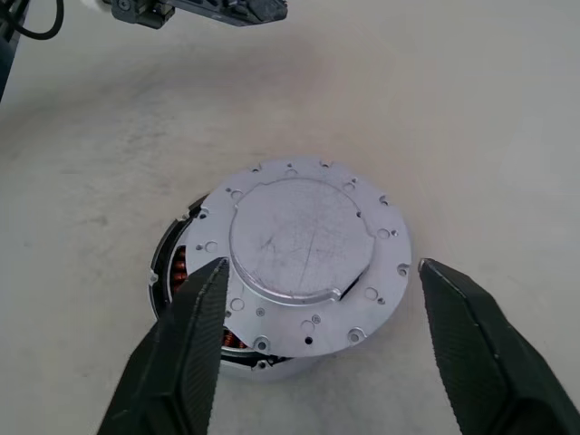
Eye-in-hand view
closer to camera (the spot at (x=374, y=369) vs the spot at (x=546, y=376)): spot at (x=546, y=376)
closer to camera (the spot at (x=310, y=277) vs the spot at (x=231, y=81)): spot at (x=310, y=277)
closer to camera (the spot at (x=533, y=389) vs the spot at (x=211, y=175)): spot at (x=533, y=389)
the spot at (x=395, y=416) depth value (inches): 5.8
